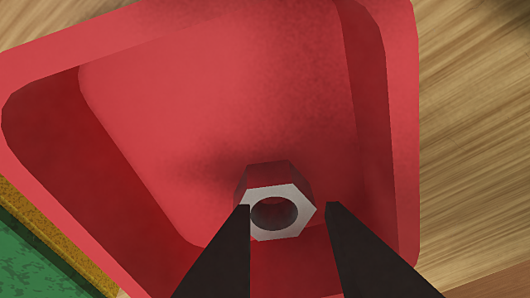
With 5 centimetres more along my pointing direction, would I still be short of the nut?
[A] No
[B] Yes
A
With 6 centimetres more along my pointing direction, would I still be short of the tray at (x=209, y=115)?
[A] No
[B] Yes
A
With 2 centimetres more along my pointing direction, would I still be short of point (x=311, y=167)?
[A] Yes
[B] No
A
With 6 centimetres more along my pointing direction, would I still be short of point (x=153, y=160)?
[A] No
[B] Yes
A
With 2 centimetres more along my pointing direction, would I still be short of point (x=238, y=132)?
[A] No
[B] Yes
B
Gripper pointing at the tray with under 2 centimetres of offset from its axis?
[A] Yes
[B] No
B
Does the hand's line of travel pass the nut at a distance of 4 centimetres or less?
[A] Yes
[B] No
A
